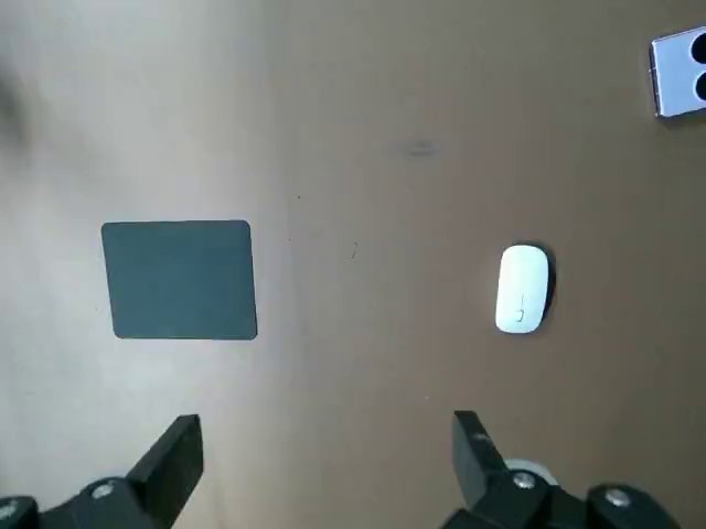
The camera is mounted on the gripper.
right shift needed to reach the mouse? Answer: Yes.
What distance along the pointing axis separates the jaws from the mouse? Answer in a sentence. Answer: I'd say 0.364 m.
